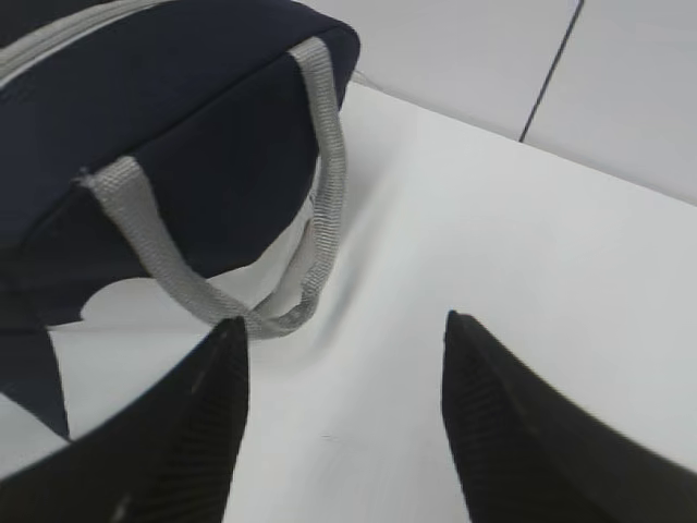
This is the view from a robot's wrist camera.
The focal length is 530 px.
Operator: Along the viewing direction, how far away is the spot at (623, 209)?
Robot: around 47.9cm
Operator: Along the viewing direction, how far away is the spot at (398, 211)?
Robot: around 44.8cm
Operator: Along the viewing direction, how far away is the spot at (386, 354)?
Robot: around 36.3cm
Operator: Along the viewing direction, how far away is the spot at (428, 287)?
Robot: around 40.3cm
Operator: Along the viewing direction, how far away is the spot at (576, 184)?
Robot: around 49.4cm
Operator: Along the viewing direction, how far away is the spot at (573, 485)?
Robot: around 6.2cm
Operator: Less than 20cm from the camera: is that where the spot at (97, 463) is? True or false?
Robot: true
